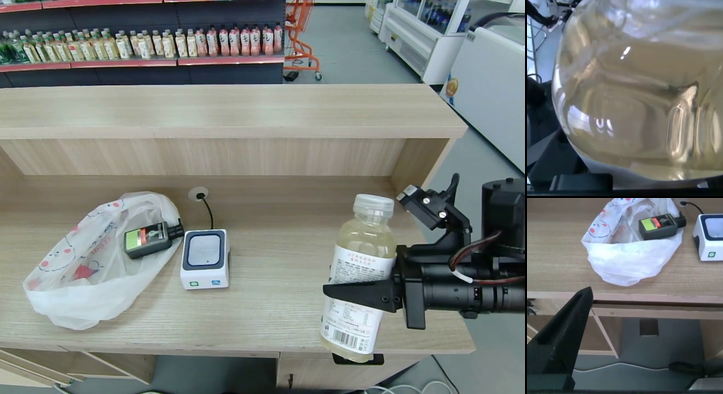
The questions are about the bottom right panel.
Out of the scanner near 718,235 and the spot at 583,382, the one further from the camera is the spot at 583,382.
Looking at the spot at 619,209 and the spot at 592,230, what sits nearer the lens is the spot at 592,230.
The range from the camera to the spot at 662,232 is 49.6 cm.
